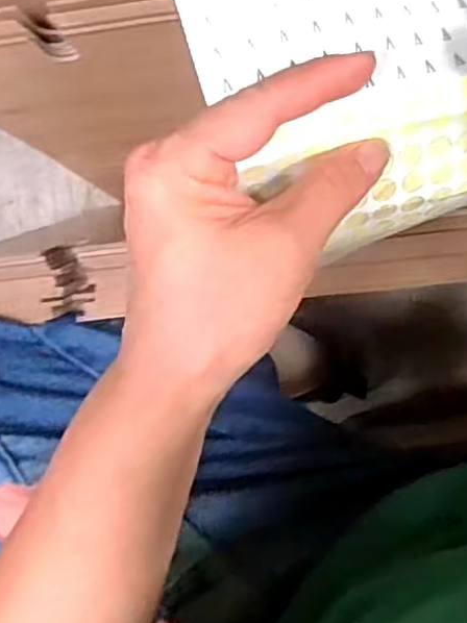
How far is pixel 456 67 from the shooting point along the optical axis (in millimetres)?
238

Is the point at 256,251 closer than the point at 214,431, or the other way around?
the point at 256,251

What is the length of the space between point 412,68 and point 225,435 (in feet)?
0.921

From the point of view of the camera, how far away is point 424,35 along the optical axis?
0.240 metres

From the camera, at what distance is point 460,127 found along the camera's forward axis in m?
0.248

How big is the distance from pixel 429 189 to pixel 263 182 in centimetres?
6.8

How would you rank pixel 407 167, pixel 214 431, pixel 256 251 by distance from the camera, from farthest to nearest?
1. pixel 214 431
2. pixel 407 167
3. pixel 256 251

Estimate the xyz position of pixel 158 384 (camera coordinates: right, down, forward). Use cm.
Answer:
(-2.2, 2.2, 23.6)

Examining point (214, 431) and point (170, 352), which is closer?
point (170, 352)

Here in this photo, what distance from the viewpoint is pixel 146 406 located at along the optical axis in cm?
24.0

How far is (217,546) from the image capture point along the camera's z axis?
0.429 meters

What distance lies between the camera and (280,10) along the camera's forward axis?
0.235 meters

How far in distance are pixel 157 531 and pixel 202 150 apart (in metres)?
0.141

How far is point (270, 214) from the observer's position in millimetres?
224

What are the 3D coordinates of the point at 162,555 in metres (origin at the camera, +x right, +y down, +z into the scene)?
(-0.024, 0.089, 0.287)

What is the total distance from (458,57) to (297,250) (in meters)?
0.094

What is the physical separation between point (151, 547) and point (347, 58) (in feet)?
0.611

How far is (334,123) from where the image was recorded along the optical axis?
0.774 ft

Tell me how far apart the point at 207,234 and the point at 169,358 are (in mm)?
41

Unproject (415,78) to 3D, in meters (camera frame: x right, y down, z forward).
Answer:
(0.063, -0.082, 0.236)

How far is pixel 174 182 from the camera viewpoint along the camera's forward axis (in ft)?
0.709

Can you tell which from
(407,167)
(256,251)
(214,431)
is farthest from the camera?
(214,431)

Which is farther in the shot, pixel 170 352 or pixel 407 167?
pixel 407 167
